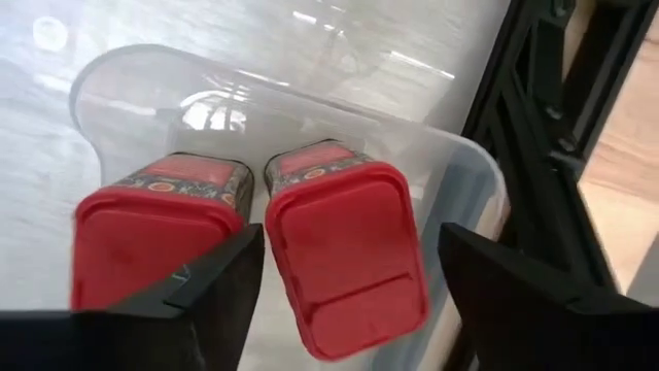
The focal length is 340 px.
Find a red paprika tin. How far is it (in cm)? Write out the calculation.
Pixel: (340, 216)
Endpoints: (278, 266), (414, 224)
Size in the image = sqrt((414 - 278)^2 + (266 - 224)^2) = 142 px
True size ≈ 4.6 cm
Distance = focal length * true size / size in the image = 340 * 4.6 / 142 = 11.0 cm
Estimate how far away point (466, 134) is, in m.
0.197
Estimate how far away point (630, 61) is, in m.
0.192
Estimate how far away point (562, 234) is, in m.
0.128
